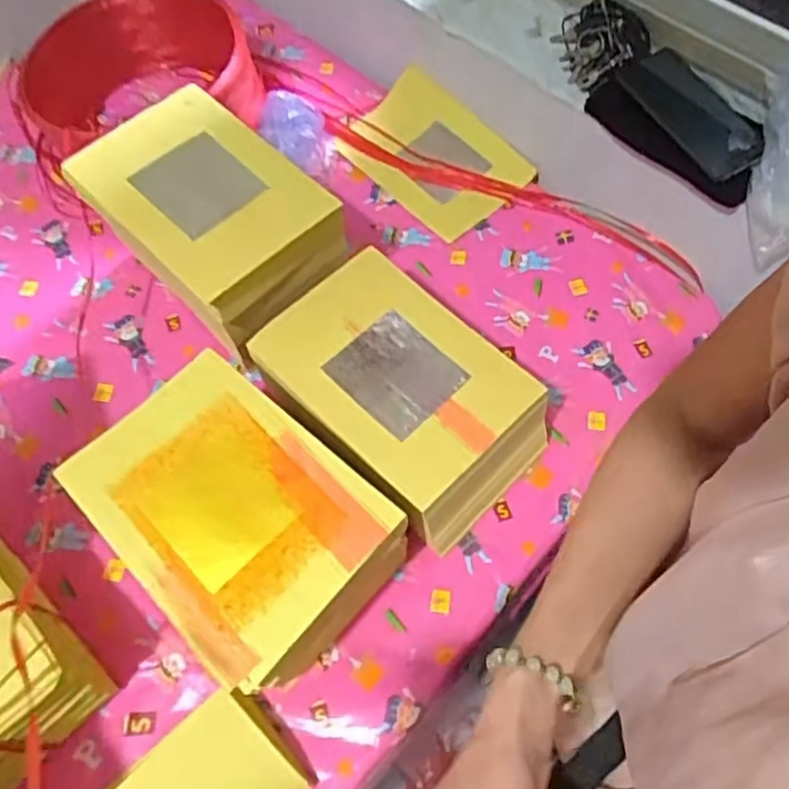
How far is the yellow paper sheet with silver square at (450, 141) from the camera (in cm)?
90.9
